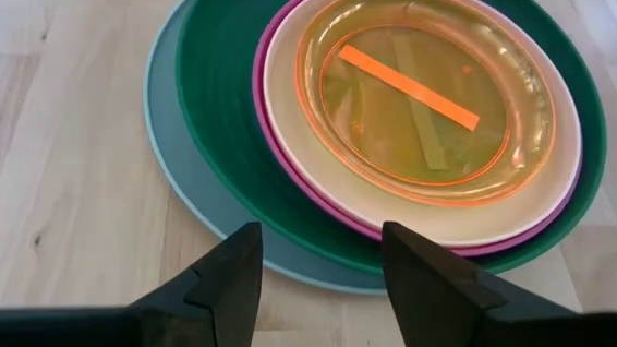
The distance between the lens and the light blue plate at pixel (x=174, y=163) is 191 mm.
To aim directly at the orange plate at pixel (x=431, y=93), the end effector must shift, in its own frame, up.
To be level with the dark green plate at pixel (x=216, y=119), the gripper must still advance 92 mm.
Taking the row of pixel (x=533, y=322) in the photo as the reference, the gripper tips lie above it.
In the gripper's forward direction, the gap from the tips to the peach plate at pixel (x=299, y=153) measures 76 mm.
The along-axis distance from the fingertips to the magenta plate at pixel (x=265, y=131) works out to 82 mm.
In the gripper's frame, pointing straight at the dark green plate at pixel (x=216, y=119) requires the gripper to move up.
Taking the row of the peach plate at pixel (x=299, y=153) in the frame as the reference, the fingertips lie below it.
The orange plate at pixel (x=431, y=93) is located 155 mm from the end effector's fingertips.
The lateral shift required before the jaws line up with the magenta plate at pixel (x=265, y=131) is 22 mm to the left.
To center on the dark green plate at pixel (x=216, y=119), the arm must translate left.
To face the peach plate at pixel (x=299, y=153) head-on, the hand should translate 5 mm to the left and 9 mm up.
